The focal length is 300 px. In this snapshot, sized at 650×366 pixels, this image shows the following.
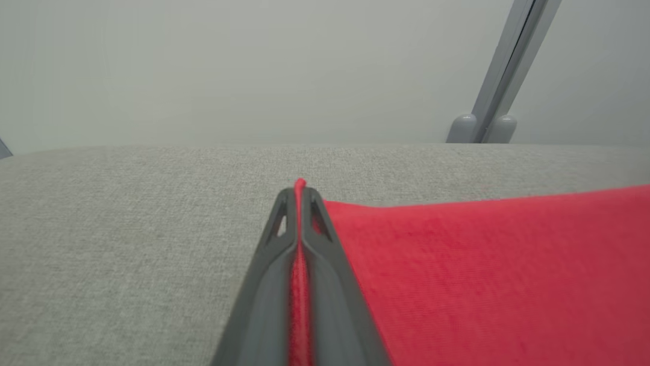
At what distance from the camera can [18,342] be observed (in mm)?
117

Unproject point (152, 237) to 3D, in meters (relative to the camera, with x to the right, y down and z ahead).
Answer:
(-0.101, 0.032, 0.165)

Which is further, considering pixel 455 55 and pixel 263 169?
pixel 455 55

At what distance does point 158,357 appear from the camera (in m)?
0.117

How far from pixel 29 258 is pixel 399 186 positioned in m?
0.229

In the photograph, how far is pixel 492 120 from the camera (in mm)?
541

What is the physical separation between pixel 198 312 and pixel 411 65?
0.464 metres

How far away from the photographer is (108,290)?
0.138 m

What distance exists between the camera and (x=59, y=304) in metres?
0.131

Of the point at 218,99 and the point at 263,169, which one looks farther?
the point at 218,99

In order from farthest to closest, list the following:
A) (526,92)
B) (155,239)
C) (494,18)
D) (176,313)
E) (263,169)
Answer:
(526,92)
(494,18)
(263,169)
(155,239)
(176,313)

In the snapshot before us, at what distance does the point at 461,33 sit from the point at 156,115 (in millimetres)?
543

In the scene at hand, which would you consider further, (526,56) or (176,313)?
(526,56)

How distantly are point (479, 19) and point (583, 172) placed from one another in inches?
12.10

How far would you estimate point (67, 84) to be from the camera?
494mm

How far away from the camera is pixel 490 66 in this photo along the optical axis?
47.4cm

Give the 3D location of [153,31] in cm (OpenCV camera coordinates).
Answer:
(-26.7, -23.8, 43.3)

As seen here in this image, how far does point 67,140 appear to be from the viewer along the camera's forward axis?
22.89 inches

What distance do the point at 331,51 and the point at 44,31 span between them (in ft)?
1.550

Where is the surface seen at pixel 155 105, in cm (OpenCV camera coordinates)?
(-31.7, -14.4, 52.3)

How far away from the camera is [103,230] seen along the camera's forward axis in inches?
6.66

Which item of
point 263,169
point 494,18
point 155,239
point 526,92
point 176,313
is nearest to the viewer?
point 176,313

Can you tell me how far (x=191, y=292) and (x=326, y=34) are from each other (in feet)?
1.362
